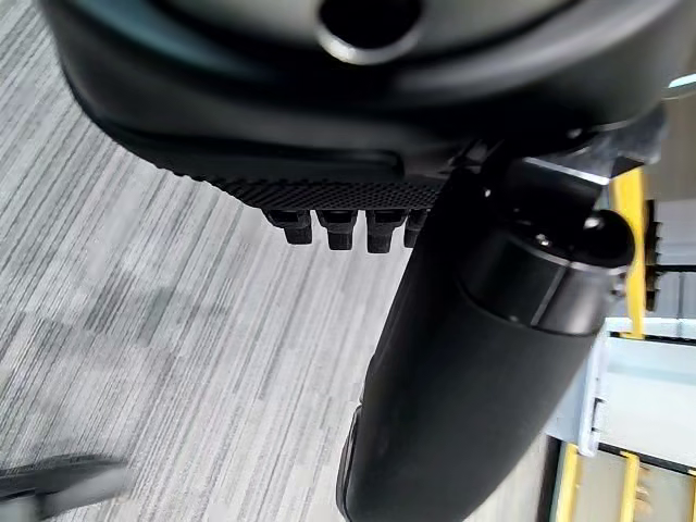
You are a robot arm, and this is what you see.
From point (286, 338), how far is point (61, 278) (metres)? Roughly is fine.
Roughly 0.41 metres in a straight line.
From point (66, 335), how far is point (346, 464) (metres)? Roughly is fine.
Roughly 0.60 metres in a straight line.
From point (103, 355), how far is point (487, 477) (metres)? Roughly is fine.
Roughly 0.64 metres in a straight line.
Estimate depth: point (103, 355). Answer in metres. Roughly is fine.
Maybe 0.53 metres.
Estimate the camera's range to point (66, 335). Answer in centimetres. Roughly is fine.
50 centimetres.
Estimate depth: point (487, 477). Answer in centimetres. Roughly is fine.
8 centimetres or so.
